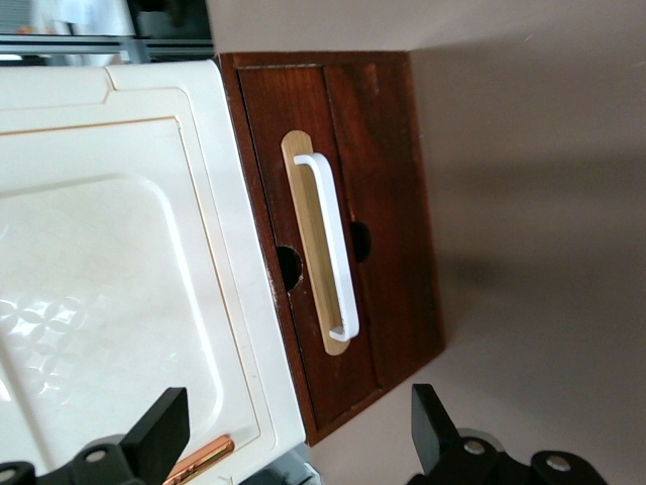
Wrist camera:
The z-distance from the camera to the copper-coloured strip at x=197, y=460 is 11.9 inches.
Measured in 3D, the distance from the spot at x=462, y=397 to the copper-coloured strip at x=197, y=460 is 12.6 inches.
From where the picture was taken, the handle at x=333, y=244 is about 12.8 inches away.
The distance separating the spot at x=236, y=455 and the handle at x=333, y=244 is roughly 7.7 inches.
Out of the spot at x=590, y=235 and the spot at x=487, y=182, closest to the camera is the spot at x=590, y=235.
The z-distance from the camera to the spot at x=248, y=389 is 13.0 inches.
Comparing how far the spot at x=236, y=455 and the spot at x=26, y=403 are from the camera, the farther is the spot at x=236, y=455.
